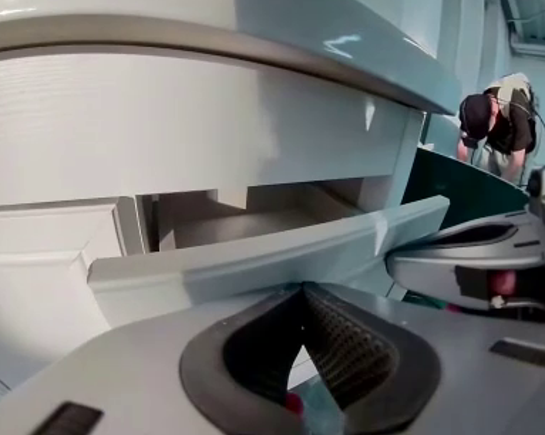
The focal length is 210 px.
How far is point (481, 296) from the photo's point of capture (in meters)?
0.082

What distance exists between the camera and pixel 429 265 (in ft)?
0.361

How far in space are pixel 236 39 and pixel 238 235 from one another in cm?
23.0

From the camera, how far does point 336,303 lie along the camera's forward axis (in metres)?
0.084

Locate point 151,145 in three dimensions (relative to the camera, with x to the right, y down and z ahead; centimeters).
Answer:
(-7.3, -4.1, 11.7)

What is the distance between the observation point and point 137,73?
0.092m

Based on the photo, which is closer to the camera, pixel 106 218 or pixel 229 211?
pixel 106 218

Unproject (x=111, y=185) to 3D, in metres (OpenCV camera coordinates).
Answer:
(-0.098, -0.017, 0.116)

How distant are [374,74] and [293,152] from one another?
0.086 m

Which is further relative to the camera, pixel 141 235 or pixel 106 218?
pixel 141 235

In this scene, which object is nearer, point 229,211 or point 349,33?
point 349,33

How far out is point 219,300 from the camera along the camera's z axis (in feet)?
0.340

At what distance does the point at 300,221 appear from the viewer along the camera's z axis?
0.341 m

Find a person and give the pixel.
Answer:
(495, 125)

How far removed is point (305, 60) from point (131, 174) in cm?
12.7

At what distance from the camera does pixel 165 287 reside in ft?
0.296

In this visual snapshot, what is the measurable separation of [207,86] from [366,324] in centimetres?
14.4

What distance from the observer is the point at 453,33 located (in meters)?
0.931
